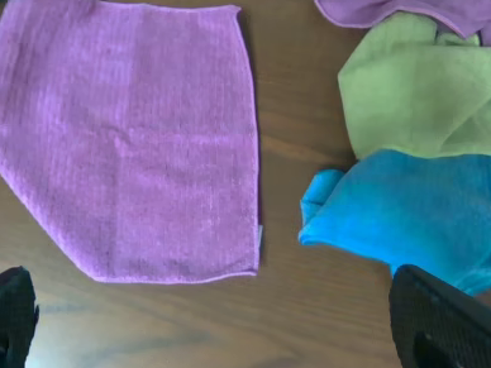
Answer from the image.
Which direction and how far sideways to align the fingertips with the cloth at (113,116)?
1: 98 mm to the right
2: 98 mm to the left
2
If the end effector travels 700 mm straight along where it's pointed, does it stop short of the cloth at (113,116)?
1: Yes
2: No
2
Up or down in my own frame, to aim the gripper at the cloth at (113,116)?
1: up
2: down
2
